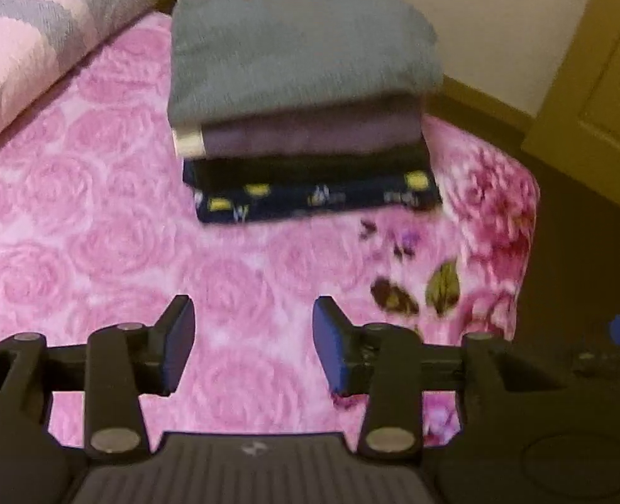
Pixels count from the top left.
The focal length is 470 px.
Quick one: depth of the folded grey-green garment at x=295, y=55 (centimeters)?
~48.1 centimetres
For this image, is the surface at x=405, y=61 less than 80 centimetres away from the camera? Write 1 for yes and 0 for no.
1
Is the pink rose-patterned bed cover at x=62, y=244 at less than 100 centimetres from the camera? Write 1 for yes and 0 for no.
1
Which is the more distant of the surface at x=576, y=275 and the folded purple garment at x=314, y=134?
The surface at x=576, y=275
Say which is nearer to the lens: the surface at x=442, y=282 or the surface at x=318, y=386.
The surface at x=318, y=386
How much distance separates the camera from the dark navy patterned garment at x=314, y=194 (centimeters)?
~58.9 centimetres
What's the depth of the surface at x=417, y=292 in this frame (centimeters)?
~55.4 centimetres
